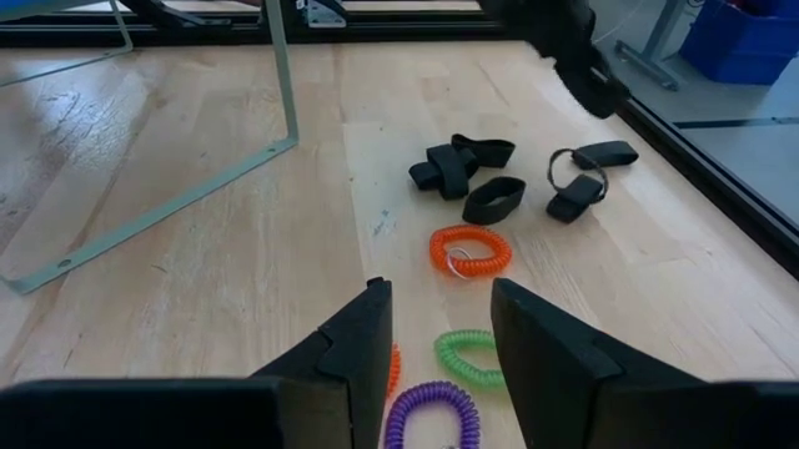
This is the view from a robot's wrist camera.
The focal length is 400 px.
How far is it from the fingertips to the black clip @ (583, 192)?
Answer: approx. 0.254m
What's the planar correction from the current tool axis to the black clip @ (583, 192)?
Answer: right 0.134m; down 0.031m
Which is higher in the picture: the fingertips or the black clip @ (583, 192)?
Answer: the black clip @ (583, 192)
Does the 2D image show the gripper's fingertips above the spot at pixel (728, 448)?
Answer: yes
